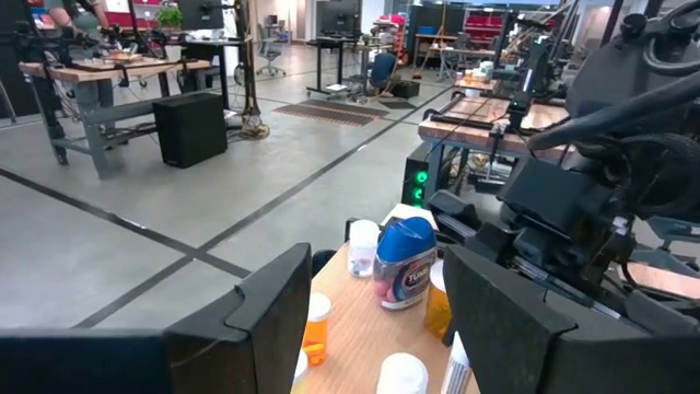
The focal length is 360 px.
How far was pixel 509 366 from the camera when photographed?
71 mm

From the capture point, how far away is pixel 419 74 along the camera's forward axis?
6.059 m

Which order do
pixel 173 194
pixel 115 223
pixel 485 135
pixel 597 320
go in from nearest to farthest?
pixel 597 320, pixel 485 135, pixel 115 223, pixel 173 194

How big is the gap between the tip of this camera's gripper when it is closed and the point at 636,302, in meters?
0.214

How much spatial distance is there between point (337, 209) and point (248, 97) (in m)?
2.277

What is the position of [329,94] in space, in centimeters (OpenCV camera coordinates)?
(-35.0, -163.9, 552.0)

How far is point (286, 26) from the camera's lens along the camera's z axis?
5.696 m

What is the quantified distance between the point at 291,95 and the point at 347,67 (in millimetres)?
1186

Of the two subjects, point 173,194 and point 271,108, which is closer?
point 173,194

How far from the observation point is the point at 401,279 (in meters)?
0.351

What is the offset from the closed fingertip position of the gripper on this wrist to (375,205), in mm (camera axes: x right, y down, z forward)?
(167, 20, 2569)

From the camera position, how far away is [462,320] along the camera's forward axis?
9.2 cm

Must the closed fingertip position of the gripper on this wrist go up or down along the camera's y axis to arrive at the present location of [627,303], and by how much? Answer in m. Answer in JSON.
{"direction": "down", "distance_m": 0.049}

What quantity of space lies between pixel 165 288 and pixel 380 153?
244.0 cm

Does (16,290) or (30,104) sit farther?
(30,104)

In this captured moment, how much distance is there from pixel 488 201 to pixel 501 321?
8.775ft

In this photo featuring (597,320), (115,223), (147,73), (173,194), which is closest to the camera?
(597,320)

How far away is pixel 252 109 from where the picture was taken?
415.2 cm

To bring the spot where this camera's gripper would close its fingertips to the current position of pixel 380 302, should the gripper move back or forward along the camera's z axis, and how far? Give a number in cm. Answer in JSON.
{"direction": "forward", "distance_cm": 27.2}

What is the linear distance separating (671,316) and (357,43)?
5331mm

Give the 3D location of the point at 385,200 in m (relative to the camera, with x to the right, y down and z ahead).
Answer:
(0.258, 0.007, 2.759)

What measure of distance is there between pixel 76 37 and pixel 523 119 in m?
3.308

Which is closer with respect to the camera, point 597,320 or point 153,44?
point 597,320

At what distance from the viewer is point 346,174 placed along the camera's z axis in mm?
3146

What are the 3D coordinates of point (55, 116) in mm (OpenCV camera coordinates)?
(-2469, -693, 2913)

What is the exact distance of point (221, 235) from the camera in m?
2.225

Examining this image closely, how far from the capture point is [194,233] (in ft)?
7.328
